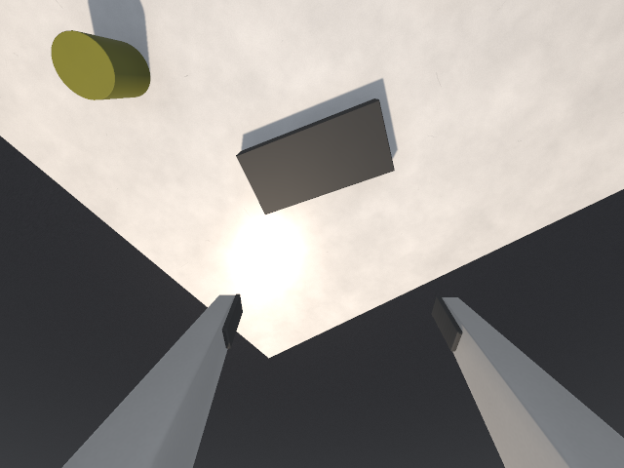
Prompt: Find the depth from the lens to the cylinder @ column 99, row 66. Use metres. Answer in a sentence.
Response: The depth is 0.206 m.

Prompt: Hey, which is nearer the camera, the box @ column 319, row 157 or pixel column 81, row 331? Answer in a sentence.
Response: It looks like the box @ column 319, row 157 is nearer.

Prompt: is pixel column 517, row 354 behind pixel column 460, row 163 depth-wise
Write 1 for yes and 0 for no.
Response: 0

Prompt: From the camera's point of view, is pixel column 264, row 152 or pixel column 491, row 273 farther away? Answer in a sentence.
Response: It's pixel column 491, row 273.

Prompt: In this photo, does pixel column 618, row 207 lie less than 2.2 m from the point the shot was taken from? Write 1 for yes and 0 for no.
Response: 1

